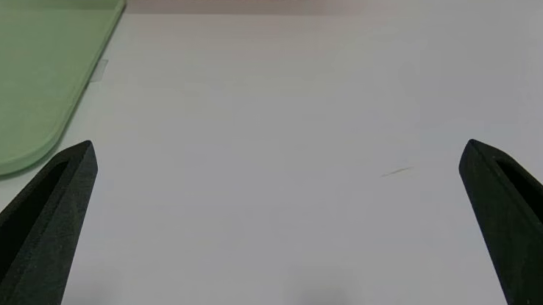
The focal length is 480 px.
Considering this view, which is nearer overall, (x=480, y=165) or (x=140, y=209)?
(x=480, y=165)

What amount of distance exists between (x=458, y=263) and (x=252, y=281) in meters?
0.099

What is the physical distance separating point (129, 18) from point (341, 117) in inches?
8.49

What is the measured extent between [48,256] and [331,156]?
213 mm

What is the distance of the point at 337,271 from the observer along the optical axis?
222 millimetres

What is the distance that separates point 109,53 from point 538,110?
0.310m

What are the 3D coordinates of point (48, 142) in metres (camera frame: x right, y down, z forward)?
(-0.130, -0.006, 0.269)

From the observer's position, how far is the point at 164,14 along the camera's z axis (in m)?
0.420

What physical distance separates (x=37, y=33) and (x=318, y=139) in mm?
251

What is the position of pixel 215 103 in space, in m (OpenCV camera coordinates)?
(-0.038, -0.032, 0.320)

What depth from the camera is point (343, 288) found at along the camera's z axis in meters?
0.215

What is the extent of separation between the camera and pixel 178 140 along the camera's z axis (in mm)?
289

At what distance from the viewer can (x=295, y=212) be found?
249 mm

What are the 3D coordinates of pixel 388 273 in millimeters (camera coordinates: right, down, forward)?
(54, 56, 224)

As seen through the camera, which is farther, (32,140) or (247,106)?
(247,106)

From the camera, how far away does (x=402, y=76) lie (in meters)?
0.360

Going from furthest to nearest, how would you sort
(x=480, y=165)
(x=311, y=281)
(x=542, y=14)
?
(x=542, y=14)
(x=311, y=281)
(x=480, y=165)

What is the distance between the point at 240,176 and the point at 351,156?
67 millimetres

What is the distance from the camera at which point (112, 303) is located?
0.657 feet

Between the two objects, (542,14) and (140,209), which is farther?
(542,14)

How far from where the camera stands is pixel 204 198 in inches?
9.94

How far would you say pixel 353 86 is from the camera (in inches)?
13.60

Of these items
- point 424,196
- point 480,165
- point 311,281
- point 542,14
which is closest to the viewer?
point 480,165
